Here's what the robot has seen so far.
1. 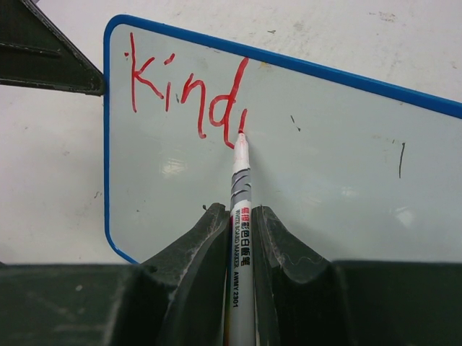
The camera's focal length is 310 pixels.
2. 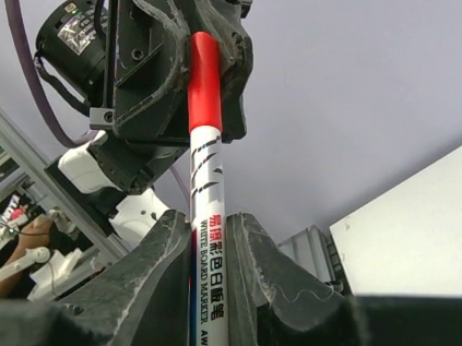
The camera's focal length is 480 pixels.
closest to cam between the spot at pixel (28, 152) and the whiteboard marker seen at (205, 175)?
The whiteboard marker seen at (205, 175).
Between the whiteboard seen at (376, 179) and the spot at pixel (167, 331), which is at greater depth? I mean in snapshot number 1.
The whiteboard seen at (376, 179).
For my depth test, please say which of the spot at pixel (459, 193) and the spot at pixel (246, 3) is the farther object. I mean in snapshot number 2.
The spot at pixel (459, 193).
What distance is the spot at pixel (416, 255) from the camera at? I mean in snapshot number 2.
60.2cm.
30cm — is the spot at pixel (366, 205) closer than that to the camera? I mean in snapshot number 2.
No.
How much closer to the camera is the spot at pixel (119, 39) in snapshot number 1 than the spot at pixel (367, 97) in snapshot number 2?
50.2cm.
